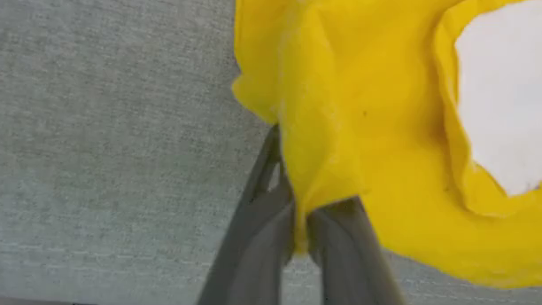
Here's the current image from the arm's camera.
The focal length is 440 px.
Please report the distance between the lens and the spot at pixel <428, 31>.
13.4 centimetres
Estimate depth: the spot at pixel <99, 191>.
13.3 centimetres
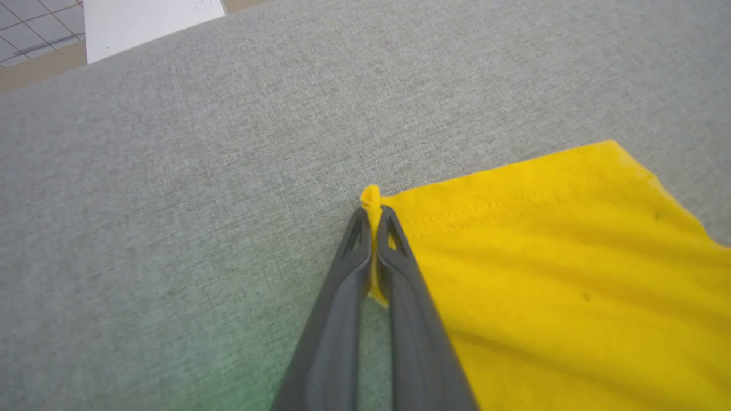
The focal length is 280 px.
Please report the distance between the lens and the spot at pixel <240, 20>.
13.7 centimetres
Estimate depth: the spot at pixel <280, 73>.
12.2 centimetres
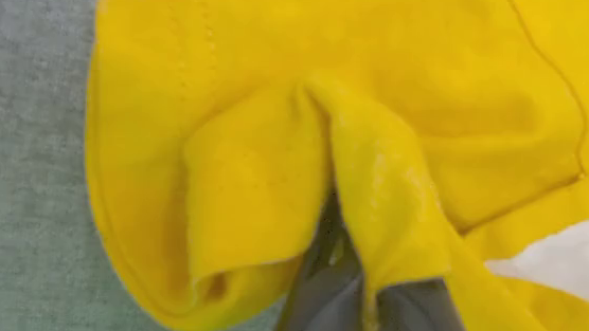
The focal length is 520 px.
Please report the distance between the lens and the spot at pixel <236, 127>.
8.9 centimetres
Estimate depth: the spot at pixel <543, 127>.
10.7 centimetres
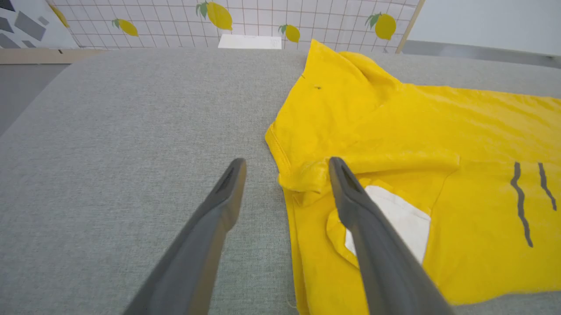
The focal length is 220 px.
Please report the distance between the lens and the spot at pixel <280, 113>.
22.0 centimetres
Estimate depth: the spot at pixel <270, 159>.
19.6 centimetres
